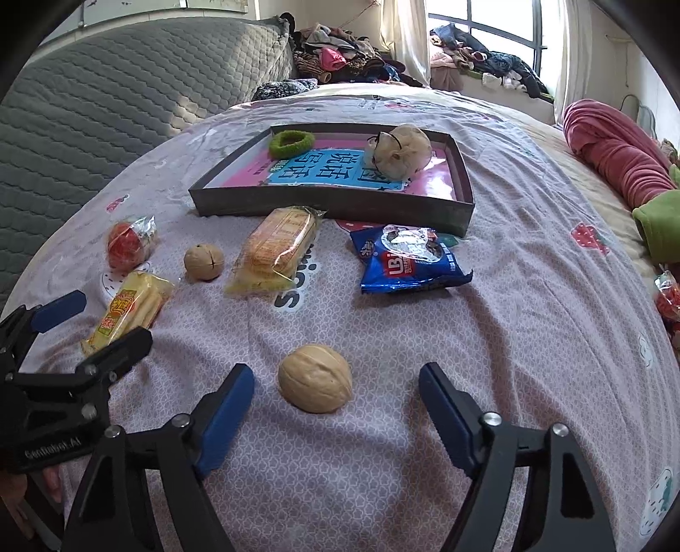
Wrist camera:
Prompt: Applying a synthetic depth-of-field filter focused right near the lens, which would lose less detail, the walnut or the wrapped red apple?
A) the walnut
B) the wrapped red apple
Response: A) the walnut

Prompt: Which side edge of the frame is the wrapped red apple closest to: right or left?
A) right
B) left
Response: B) left

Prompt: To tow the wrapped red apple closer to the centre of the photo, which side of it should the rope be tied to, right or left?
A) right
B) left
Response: A) right

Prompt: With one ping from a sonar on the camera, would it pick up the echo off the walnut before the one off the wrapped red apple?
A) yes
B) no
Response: A) yes

